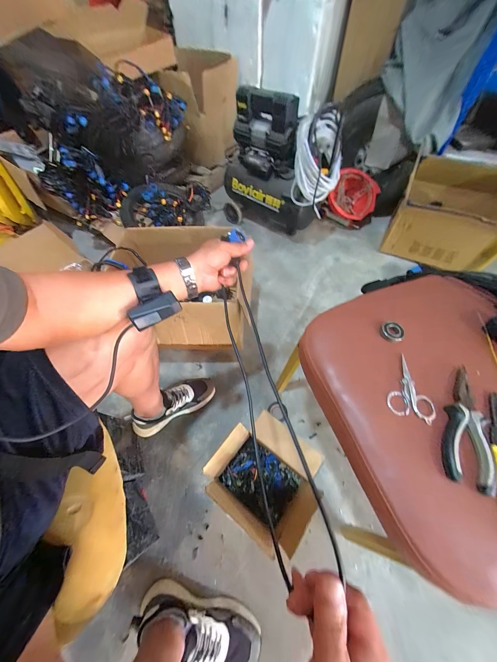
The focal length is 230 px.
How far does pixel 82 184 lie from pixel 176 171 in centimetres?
42.6

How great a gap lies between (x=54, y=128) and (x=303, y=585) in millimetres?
1566

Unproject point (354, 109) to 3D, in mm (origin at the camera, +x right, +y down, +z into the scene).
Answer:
(481, -1003, 1034)

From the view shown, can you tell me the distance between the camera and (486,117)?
946 millimetres

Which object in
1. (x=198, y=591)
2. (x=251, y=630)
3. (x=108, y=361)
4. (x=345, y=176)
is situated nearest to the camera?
(x=108, y=361)

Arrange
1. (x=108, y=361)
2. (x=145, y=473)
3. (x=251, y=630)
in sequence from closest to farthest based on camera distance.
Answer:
(x=108, y=361) → (x=251, y=630) → (x=145, y=473)

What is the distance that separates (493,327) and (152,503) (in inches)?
32.96

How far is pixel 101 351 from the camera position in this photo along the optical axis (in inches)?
13.61

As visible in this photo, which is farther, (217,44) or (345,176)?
(217,44)

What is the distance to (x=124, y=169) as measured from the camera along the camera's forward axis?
107.5 cm

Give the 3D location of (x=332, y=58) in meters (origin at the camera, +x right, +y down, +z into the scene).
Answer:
(0.417, -1.355, 1.137)

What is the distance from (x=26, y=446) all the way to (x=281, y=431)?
0.511m

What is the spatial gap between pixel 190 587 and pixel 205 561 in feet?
0.178

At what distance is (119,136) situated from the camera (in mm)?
983

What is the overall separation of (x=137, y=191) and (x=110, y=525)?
124.9 centimetres

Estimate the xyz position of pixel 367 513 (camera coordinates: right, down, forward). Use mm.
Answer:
(301, 462, 579)

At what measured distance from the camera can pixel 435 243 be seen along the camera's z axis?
37.28 inches

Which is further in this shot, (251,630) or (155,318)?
(251,630)

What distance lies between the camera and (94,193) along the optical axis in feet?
3.351

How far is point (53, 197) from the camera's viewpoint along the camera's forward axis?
104.5 cm

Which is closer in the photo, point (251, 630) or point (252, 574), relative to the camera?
point (251, 630)

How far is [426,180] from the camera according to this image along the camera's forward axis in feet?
3.490

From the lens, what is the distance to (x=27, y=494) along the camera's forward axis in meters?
0.322
